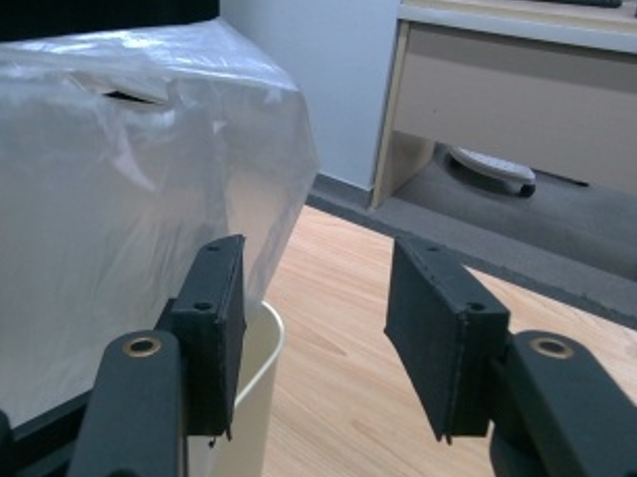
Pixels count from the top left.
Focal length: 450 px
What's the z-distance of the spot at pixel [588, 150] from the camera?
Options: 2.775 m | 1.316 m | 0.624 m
1.316 m

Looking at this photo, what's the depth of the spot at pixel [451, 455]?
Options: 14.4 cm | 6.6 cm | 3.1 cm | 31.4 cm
31.4 cm

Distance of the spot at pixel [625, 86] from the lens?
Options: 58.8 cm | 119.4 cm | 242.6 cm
119.4 cm

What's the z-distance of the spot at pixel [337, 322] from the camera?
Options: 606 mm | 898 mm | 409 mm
409 mm

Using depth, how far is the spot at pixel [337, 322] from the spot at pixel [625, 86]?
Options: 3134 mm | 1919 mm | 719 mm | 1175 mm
1175 mm

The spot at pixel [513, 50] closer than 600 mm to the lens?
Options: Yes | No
No

